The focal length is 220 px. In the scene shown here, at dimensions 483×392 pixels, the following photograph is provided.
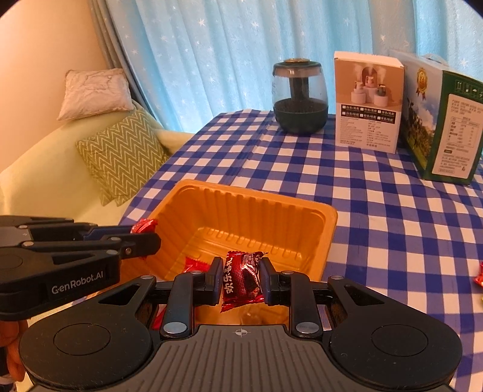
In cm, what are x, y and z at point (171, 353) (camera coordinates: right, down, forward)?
(-1.8, 3.6, 4.6)

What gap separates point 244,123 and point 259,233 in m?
0.39

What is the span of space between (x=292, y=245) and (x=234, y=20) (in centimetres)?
79.0

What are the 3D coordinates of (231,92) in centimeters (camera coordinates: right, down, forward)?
(-3.9, -47.6, 84.5)

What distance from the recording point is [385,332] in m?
0.05

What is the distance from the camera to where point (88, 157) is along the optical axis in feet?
2.99

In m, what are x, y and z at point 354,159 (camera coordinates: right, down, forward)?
(0.211, -0.092, 0.377)

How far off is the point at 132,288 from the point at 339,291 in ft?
0.27

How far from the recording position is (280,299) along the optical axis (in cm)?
9.4

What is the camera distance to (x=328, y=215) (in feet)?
0.73

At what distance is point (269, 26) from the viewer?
553 mm

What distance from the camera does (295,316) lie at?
0.205ft

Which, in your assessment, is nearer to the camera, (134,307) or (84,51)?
(134,307)

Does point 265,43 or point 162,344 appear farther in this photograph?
point 265,43

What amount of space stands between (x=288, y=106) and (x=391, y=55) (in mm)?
304

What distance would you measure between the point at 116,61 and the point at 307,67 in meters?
1.30

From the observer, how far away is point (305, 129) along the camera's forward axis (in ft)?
1.49

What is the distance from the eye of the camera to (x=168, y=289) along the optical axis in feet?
0.28

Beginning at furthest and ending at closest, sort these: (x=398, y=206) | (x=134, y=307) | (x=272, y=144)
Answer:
(x=272, y=144) → (x=398, y=206) → (x=134, y=307)

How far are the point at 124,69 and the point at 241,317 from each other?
1.41 meters

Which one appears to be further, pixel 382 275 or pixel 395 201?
pixel 395 201

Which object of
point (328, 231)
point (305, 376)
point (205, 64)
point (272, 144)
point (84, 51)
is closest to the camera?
point (305, 376)

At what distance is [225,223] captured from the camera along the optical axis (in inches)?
11.96
